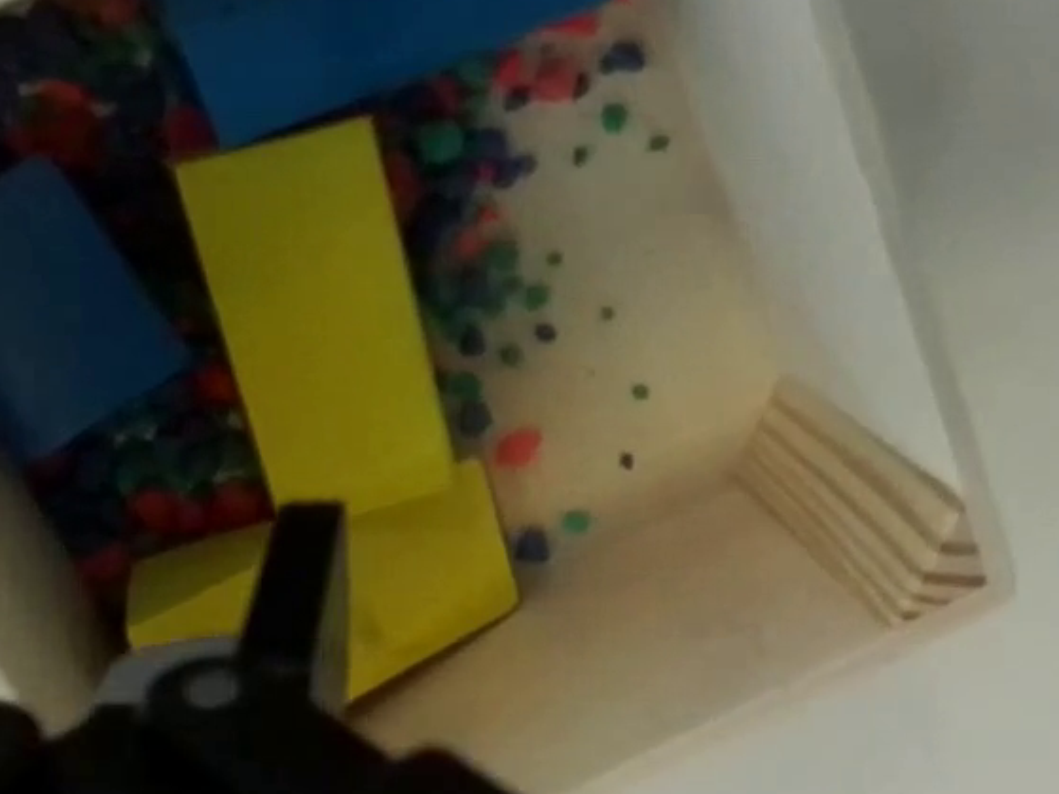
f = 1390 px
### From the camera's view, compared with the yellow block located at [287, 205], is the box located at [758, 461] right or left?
Right.

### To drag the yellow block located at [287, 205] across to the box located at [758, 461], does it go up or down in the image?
Down.

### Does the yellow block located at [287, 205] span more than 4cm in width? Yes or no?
No.

